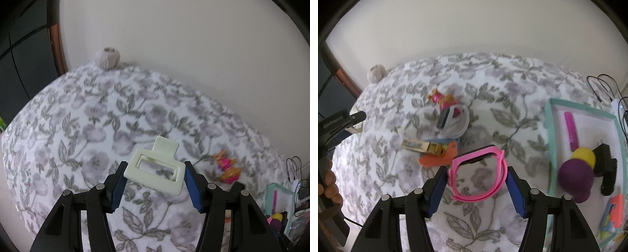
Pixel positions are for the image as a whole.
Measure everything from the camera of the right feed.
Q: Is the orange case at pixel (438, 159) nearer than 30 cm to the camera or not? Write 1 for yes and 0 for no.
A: 1
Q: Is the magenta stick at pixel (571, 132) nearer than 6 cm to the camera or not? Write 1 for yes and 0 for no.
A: 0
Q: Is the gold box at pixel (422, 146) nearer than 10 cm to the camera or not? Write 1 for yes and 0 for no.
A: 0
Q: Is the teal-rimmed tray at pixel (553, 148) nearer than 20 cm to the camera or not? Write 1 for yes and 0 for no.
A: 1
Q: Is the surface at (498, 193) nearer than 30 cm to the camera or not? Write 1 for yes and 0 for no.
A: 1
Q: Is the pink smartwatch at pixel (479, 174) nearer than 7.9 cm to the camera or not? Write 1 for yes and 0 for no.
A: 0
